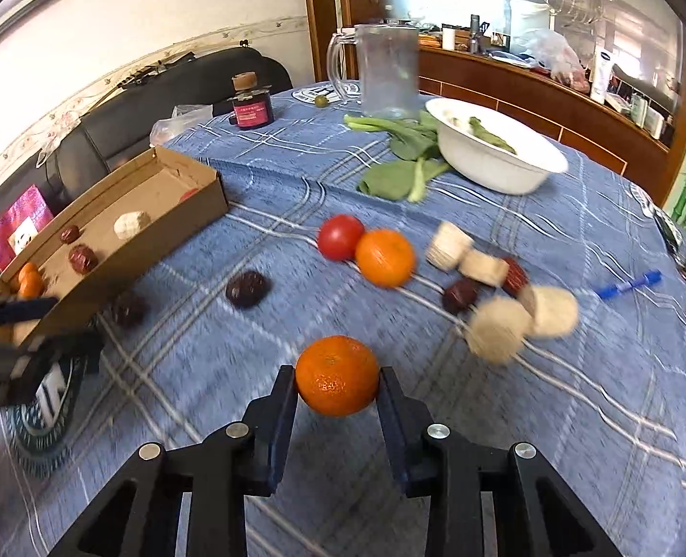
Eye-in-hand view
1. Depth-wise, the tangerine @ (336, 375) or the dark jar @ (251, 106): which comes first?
The tangerine
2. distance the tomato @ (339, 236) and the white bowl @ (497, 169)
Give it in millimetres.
158mm
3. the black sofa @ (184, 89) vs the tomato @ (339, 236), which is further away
The black sofa
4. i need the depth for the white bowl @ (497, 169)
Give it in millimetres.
221mm
